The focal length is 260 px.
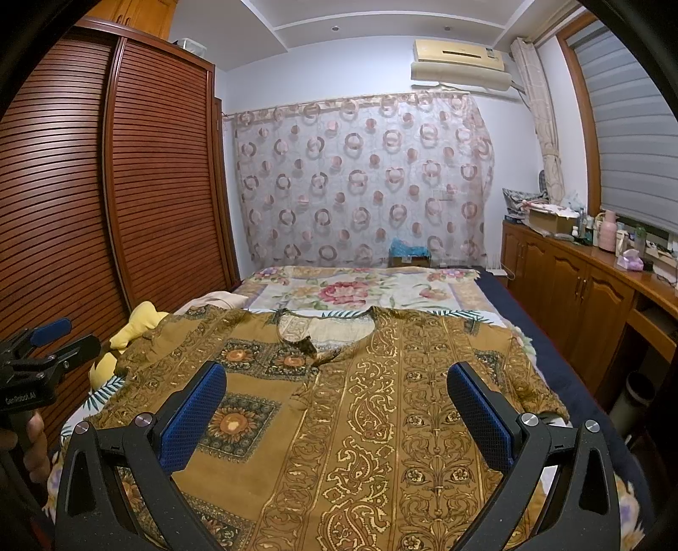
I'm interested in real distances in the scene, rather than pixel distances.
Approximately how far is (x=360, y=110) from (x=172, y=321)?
2094 millimetres

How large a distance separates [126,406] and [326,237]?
2.06 meters

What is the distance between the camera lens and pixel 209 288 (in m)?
1.32

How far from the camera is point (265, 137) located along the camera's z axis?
6.479 ft

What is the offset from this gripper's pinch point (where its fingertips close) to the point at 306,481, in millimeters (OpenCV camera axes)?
(-26, 121, 56)

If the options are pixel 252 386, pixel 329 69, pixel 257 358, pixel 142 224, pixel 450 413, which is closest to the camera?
pixel 450 413

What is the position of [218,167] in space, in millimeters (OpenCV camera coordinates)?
(-673, -729, 1308)

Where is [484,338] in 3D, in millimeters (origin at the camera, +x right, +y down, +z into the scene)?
(213, 62, 337)

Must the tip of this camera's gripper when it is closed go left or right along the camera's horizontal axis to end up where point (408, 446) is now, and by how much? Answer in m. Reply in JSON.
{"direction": "right", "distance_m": 0.065}

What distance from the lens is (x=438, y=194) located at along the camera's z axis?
1889 mm

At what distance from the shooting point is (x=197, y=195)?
117.5 cm

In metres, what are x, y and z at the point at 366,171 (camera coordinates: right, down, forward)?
(0.245, -0.972, 1.957)

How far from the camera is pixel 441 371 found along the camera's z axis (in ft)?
0.94

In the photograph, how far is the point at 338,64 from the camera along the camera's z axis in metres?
1.63

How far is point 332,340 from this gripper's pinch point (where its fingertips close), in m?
0.25

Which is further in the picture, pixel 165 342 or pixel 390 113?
pixel 390 113

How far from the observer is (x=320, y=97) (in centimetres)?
177.8

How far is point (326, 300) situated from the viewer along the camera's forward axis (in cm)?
115.5

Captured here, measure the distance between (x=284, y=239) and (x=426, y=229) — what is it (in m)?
1.20

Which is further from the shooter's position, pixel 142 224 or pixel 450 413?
pixel 142 224

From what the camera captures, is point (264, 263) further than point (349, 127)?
Yes

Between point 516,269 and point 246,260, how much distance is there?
91.97 inches

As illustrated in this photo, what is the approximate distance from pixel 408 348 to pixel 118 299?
994 mm

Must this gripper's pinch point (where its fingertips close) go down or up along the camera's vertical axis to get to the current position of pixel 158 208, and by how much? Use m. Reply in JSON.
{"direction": "up", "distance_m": 0.404}

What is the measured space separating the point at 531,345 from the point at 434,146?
1.72 meters

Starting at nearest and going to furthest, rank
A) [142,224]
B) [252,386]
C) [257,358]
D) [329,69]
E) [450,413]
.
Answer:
[450,413] < [252,386] < [257,358] < [142,224] < [329,69]

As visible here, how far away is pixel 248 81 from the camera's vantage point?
1.79 metres
